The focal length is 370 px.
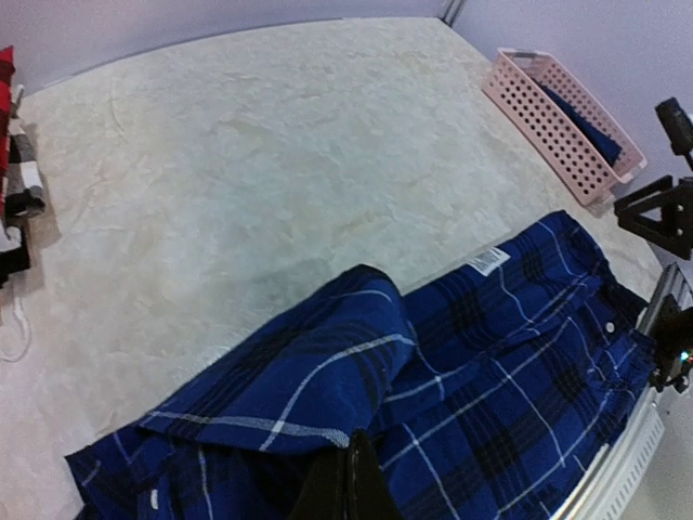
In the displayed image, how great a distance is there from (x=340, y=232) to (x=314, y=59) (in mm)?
297

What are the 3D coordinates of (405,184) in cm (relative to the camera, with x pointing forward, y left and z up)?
(41.0, -7.0, 7.9)

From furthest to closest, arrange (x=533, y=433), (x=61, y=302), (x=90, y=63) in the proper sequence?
1. (x=90, y=63)
2. (x=533, y=433)
3. (x=61, y=302)

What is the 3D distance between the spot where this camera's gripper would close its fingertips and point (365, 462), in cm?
2.1

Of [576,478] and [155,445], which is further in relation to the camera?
[576,478]

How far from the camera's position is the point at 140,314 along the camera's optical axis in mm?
271

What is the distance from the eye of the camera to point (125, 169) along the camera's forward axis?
328 mm

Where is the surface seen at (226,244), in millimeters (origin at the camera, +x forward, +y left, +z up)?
(321, 105, 9)

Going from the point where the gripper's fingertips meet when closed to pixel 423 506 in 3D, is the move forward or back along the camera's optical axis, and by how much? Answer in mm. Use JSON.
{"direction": "back", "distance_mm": 35}

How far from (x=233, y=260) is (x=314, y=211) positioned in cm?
9.5

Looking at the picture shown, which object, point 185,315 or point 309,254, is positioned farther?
point 309,254

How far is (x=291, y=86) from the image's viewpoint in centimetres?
44.6

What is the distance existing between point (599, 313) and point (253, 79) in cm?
52.9

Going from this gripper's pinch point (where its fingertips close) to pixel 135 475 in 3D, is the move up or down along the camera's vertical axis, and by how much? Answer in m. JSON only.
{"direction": "down", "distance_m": 0.102}

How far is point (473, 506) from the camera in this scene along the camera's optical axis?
23.8 cm

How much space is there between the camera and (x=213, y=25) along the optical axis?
0.47 meters

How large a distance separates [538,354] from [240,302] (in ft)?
0.95

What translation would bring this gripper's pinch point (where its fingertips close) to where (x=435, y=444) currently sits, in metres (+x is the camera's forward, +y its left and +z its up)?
(0.163, -0.071, -0.096)

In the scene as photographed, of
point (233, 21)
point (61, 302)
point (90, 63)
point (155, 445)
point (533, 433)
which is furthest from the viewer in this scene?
point (233, 21)

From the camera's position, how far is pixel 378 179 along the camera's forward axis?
403 mm

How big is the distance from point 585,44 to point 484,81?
0.25 metres

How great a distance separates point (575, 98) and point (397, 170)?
1.572 ft

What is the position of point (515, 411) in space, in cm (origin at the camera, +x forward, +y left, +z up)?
(28.8, -15.6, -14.2)

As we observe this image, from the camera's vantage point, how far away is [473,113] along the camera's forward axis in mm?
525

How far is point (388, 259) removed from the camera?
35.7 cm

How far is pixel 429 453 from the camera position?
251mm

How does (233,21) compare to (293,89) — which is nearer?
(293,89)
